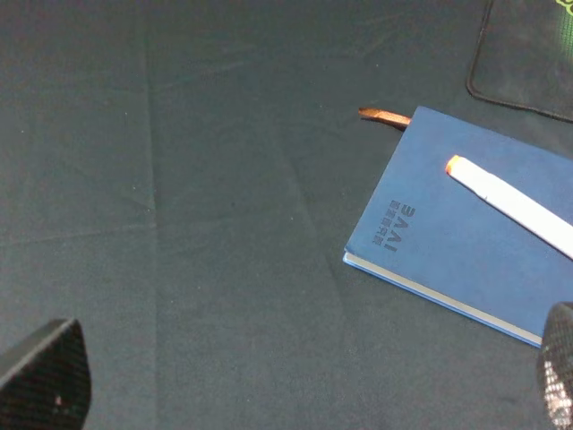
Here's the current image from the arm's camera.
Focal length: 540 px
Q1. Please report the left/right offset of the notebook at <426, 236> from the gripper. I need it in millimetres.
A1. 93mm to the right or so.

Q2. What direction, left or right, puts the gripper in line with the pen at <494, 190>?
A2. Going by the photo, right.

Q3. Depth of the notebook at <426, 236> from the viewer (millimetres)?
A3. That's 382mm.

Q4. How far does the arm still need to advance before the fingertips are even with the pen at <494, 190> (millimetres)?
A4. About 263mm, forward only.

